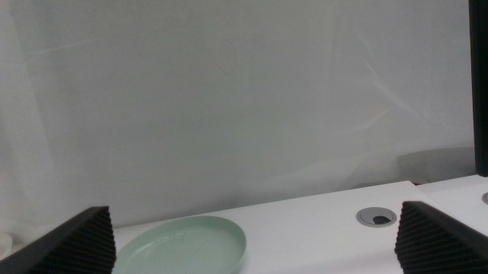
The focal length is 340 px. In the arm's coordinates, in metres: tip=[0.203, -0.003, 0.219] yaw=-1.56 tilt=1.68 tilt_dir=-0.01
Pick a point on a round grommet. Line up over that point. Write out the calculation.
Round grommet: at (377, 217)
Spot straight below the gripper: below the image
Gap right in the image ≈ 0.165 m
Gap up in the image ≈ 0.363 m
Image right, in the arm's axes = (cos(yaw), sin(yaw)) = (cos(-1.56), sin(-1.56)) = (0.011, -1.000)
Image up, in the arm's axes = (-sin(yaw), cos(yaw)) = (1.000, 0.011)
Move = gap right × image right + gap up × image up = 0.165 × (0.011, -1.000) + 0.363 × (1.000, 0.011) = (0.365, -0.161) m
Goal = tip + move = (0.203, -0.003) + (0.365, -0.161) = (0.568, -0.164) m
Length of the move = √(0.365² + (-0.161)²) = 0.399 m
Lined up to begin with (within 0.02 m)? 0.399 ≥ 0.02, so no
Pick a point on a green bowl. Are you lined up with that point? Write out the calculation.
Green bowl: at (183, 243)
Spot straight below the gripper: below the image
Gap right in the image ≈ -0.124 m
Gap up in the image ≈ 0.354 m
Image right, in the arm's axes = (cos(yaw), sin(yaw)) = (cos(-1.56), sin(-1.56)) = (0.011, -1.000)
Image up, in the arm's axes = (-sin(yaw), cos(yaw)) = (1.000, 0.011)
Move = gap right × image right + gap up × image up = -0.124 × (0.011, -1.000) + 0.354 × (1.000, 0.011) = (0.353, 0.128) m
Goal = tip + move = (0.203, -0.003) + (0.353, 0.128) = (0.556, 0.125) m
Length of the move = √(0.353² + 0.128²) = 0.375 m
Lined up (within 0.02 m)? 0.375 ≥ 0.02, so no
